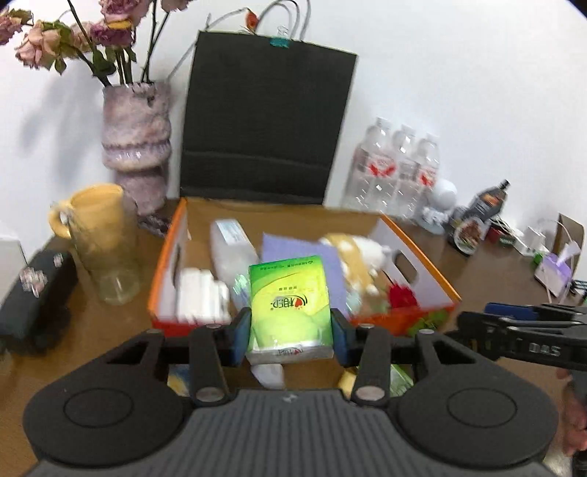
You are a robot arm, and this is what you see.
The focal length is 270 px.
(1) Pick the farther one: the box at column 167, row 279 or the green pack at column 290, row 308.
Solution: The box
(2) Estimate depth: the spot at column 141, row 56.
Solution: 37.3 cm
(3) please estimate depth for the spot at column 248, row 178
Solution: 44.4 cm
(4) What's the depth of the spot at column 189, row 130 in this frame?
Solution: 38.2 cm
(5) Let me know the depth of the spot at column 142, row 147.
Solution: 37.8 cm
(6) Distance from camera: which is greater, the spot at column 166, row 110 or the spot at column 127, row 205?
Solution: The spot at column 166, row 110
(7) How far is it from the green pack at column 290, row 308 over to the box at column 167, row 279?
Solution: 16.3 cm
